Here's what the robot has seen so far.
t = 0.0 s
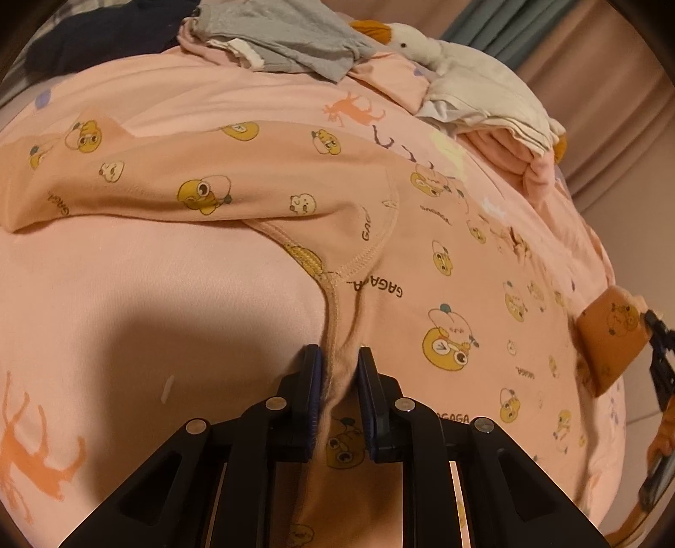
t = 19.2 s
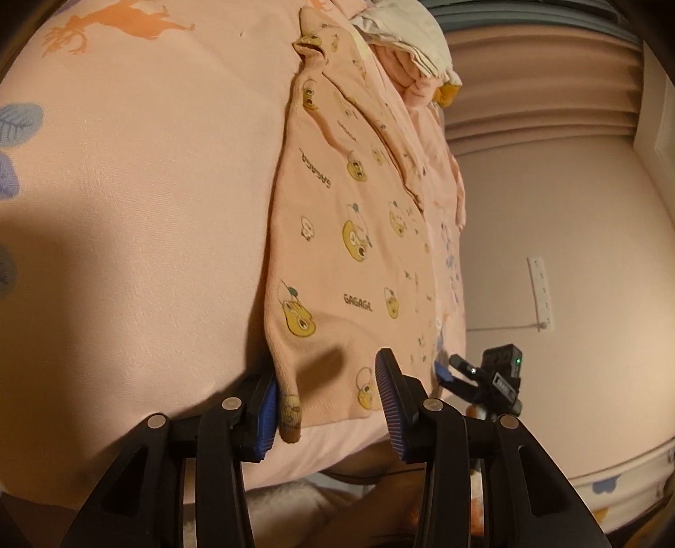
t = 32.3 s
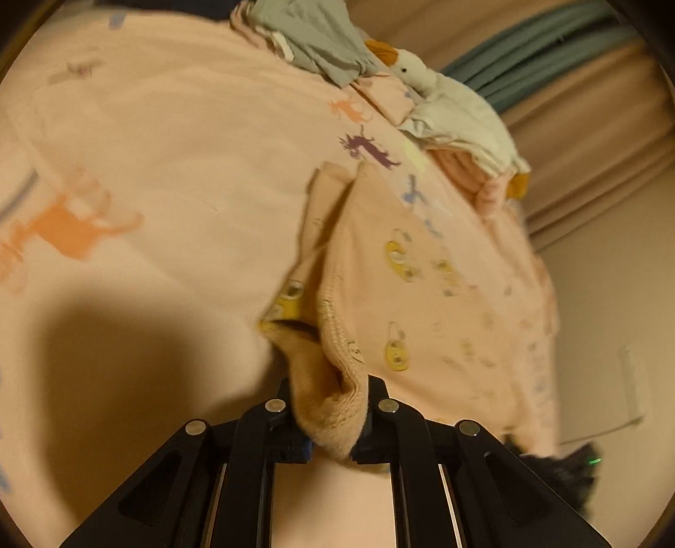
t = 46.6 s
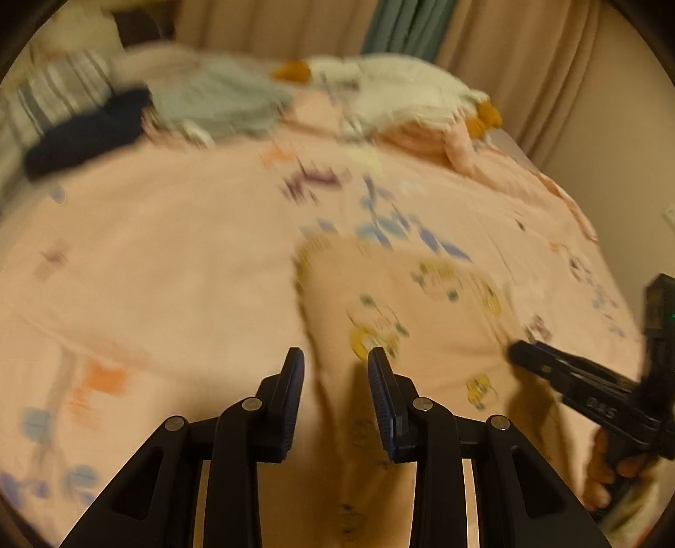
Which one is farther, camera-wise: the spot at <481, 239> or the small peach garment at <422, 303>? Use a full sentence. Between the spot at <481, 239> and the small peach garment at <422, 303>, the greater distance from the camera belongs to the spot at <481, 239>.
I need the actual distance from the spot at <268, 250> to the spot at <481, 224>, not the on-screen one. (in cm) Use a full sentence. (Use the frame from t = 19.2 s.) The straight-line distance between the spot at <268, 250> and the spot at <481, 224> is 161.4 cm.
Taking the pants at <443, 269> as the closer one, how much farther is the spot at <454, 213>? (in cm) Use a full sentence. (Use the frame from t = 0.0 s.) With the pants at <443, 269> set to zero depth, the spot at <454, 213> sits at 5.5 cm.
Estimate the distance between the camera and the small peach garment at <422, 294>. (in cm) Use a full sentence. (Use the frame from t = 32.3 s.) The scene depth at the small peach garment at <422, 294> is 19.5 cm.
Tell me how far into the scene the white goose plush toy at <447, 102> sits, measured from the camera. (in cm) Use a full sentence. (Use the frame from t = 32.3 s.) From the lens, the white goose plush toy at <447, 102> is about 52.1 cm away.
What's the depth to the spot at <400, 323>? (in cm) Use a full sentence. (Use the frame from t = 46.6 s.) Judging by eye, the spot at <400, 323> is 16.8 cm from the camera.
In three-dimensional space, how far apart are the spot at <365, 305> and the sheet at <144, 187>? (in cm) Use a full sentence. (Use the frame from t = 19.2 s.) Taking depth into account, the spot at <365, 305> and the sheet at <144, 187> are 15.1 cm apart.
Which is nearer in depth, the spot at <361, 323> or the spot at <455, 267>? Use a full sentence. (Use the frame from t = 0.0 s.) Of the spot at <361, 323> and the spot at <455, 267>, the shallower in depth is the spot at <361, 323>.
